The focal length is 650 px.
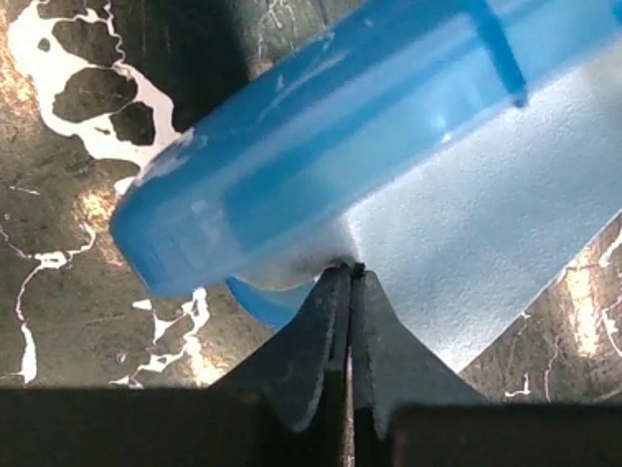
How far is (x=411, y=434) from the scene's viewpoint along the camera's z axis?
34mm

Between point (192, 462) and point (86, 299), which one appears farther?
point (86, 299)

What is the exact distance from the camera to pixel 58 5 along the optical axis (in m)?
0.13

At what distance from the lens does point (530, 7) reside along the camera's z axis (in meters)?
0.10

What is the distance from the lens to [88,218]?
155 mm

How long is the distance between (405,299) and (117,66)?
3.27 inches

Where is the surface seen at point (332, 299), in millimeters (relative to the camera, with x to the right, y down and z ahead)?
(4, 12, 121)

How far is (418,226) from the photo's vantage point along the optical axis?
15.0 cm

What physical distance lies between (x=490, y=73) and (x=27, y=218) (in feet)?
0.35

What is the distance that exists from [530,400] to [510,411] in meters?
0.21

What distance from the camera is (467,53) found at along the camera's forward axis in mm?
103

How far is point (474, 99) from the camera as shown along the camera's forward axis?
0.11 meters

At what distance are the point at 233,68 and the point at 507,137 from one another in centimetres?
6.6

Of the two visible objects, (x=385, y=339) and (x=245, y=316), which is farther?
(x=245, y=316)

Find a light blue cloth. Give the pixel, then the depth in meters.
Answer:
(520, 193), 0.154 meters

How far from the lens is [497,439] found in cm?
3.2

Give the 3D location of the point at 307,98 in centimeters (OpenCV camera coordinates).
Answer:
(0.0, -2.3, 10.9)

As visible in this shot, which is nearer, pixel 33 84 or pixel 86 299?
pixel 33 84
